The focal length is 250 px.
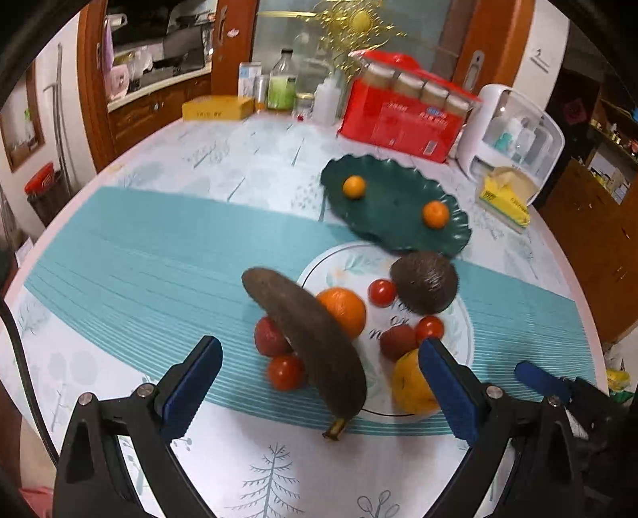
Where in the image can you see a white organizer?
(515, 131)

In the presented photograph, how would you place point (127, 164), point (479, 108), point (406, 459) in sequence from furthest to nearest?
point (479, 108)
point (127, 164)
point (406, 459)

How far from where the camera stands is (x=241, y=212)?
11.51 inches

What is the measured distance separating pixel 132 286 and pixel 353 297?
218mm

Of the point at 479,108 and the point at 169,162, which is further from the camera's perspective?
the point at 479,108

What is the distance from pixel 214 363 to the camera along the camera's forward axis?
3.88 inches

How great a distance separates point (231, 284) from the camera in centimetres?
22.4

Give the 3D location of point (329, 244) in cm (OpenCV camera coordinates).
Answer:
(1.2, -1.7, 28.1)

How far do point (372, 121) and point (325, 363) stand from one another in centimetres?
50.5

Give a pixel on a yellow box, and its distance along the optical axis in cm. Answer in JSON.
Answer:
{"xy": [217, 108], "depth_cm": 49.8}

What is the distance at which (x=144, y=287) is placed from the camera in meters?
0.20

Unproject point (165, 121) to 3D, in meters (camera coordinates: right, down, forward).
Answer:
(-1.009, -0.931, 1.211)

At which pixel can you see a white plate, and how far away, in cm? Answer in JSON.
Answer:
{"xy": [463, 340], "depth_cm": 22.2}

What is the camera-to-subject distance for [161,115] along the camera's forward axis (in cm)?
114.6

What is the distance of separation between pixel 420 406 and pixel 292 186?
315 mm

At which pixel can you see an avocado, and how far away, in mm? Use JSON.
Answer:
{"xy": [425, 282], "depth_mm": 206}

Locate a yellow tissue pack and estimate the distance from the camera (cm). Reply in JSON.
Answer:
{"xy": [505, 199], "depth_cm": 39.7}

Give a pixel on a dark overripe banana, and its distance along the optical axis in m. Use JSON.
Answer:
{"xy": [311, 340], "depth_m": 0.149}

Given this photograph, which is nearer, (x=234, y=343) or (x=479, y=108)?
(x=234, y=343)

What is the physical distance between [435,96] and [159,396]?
0.62 meters

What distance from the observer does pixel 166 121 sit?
4.009 ft

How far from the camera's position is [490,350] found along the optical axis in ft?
0.71

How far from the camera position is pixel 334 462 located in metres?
0.14
